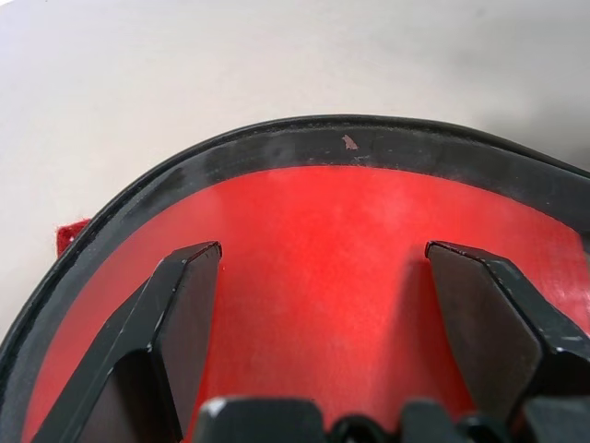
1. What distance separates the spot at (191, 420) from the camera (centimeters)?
7.0
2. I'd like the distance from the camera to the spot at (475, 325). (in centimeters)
7.9
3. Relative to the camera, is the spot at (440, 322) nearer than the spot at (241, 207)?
yes
